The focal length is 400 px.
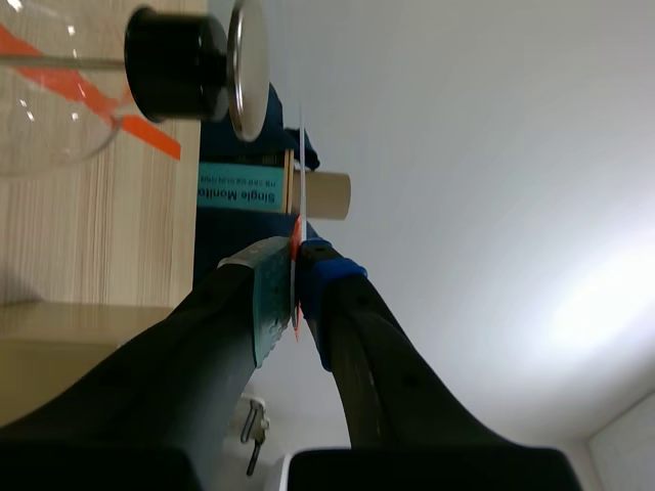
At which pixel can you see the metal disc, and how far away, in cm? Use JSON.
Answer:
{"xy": [248, 67], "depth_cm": 13.2}

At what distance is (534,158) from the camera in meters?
1.10

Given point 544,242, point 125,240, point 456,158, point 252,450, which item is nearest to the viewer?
point 125,240

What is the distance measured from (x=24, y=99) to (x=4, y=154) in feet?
0.12

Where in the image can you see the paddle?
(303, 194)

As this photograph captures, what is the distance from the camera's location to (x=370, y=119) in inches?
41.62

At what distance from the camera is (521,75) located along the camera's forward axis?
0.97 m

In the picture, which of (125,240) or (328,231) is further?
(328,231)

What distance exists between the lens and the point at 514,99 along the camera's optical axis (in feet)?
3.31

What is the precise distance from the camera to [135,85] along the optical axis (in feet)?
0.44

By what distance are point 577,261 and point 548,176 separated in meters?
0.37

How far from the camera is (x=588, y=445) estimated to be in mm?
2166

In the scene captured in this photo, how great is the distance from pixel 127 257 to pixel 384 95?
2.725ft

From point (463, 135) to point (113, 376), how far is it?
1.12m

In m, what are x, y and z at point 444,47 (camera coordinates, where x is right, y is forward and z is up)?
(0.263, 0.943, 0.464)

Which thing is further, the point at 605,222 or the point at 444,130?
the point at 605,222

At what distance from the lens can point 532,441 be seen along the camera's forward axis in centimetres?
225.9

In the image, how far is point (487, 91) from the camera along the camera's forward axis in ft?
3.28

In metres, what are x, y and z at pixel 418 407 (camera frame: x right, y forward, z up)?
(0.013, 0.061, -0.025)
